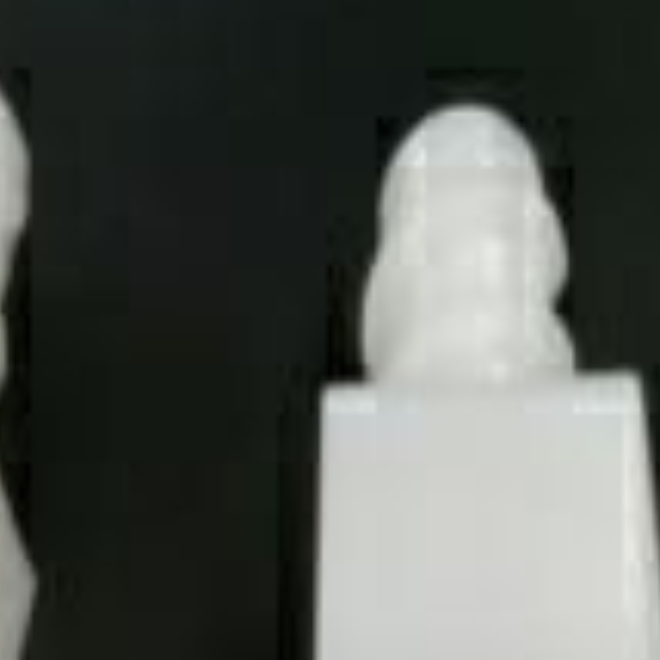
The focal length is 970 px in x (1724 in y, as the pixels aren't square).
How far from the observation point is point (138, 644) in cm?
11.8

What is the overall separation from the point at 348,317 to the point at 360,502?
54 millimetres

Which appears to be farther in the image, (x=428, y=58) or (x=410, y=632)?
(x=428, y=58)

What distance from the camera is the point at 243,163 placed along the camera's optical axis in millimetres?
143

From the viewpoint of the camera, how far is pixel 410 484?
7.9 cm

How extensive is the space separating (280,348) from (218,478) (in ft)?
0.044

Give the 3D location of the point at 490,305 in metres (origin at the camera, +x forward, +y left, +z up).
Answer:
(0.088, -0.015, 0.001)

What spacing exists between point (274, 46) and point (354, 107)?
1.4 centimetres

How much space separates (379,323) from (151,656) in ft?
0.134

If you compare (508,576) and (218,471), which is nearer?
(508,576)

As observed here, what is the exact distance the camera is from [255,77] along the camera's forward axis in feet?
0.487

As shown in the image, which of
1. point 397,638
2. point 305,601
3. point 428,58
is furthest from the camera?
point 428,58

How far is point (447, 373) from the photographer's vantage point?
0.085 meters

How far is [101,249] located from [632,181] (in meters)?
0.075

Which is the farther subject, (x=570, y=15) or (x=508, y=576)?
(x=570, y=15)

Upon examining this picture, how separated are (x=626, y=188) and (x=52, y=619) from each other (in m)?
0.083

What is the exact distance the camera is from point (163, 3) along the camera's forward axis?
15.5 cm

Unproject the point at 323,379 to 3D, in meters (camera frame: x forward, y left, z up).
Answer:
(0.129, 0.001, -0.004)

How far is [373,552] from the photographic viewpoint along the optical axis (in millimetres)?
78

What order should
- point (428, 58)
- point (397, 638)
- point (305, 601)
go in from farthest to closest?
1. point (428, 58)
2. point (305, 601)
3. point (397, 638)

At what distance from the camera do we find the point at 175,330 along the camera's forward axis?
0.134m

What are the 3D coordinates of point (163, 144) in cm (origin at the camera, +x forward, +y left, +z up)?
(14.5, 2.4, 1.5)

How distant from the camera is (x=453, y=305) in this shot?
8.9cm
